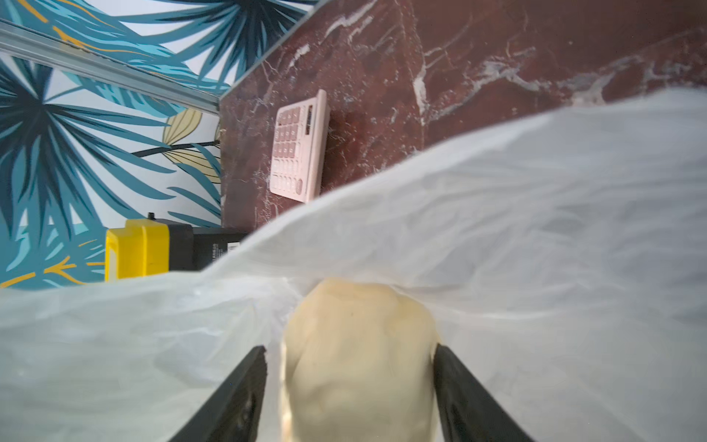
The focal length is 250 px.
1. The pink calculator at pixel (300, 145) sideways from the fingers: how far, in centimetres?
Left 6.3 cm.
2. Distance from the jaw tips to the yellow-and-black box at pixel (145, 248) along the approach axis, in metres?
Approximately 0.200 m.
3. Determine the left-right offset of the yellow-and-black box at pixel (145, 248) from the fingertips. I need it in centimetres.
Left 25.8 cm.
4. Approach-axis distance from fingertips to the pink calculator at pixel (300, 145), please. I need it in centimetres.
Approximately 26.0 cm.
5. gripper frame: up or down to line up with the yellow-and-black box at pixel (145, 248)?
Down.
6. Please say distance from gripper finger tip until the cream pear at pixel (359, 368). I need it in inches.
Approximately 0.4 in.
